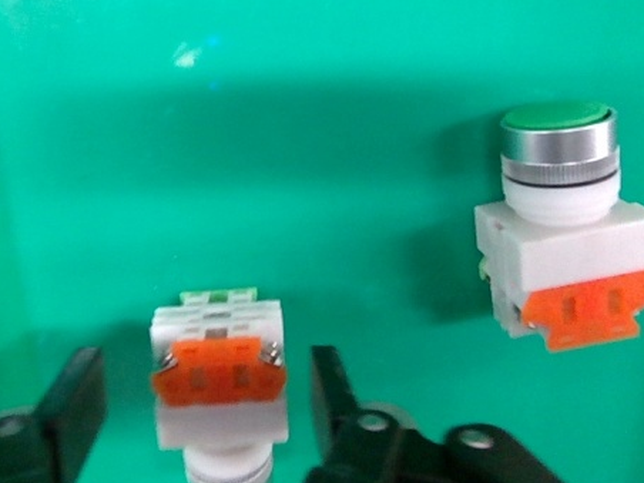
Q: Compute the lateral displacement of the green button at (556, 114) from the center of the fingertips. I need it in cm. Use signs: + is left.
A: -9
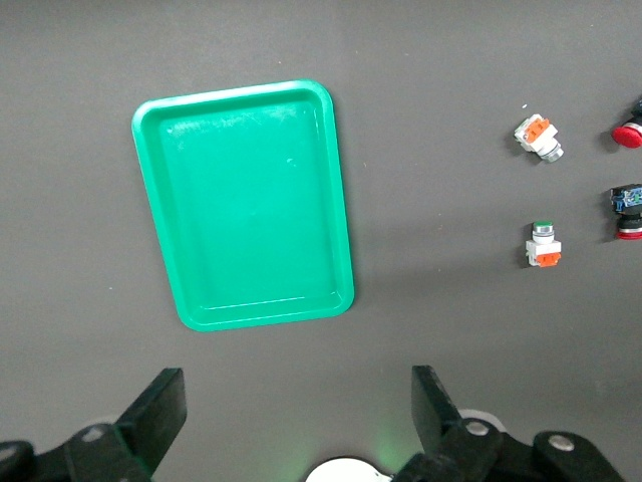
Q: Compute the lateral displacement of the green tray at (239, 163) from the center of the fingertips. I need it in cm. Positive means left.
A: 11
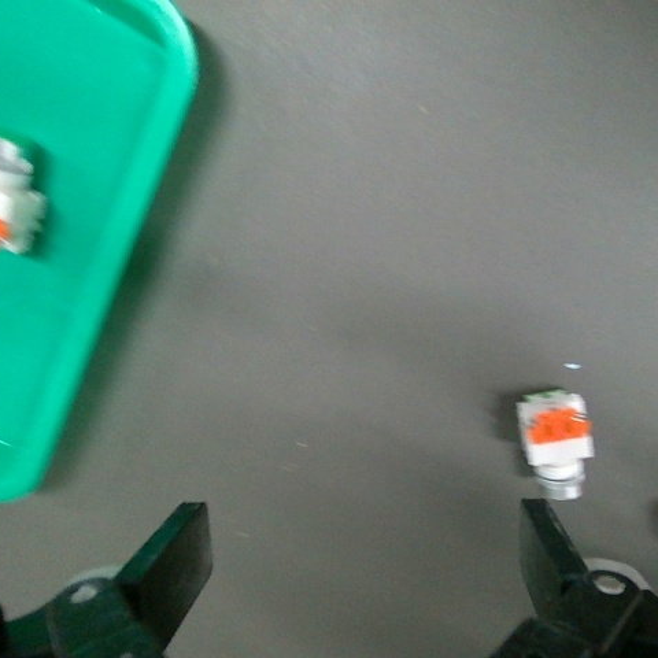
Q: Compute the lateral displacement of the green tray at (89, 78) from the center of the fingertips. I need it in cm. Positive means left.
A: 16
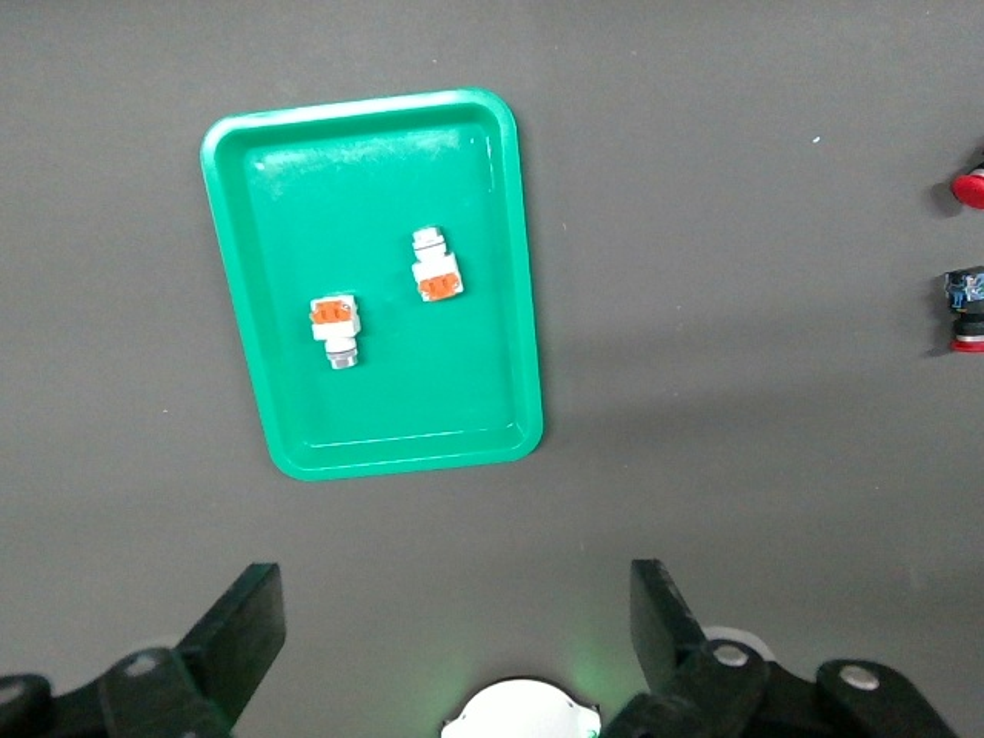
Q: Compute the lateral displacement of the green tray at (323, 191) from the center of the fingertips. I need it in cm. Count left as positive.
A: 14
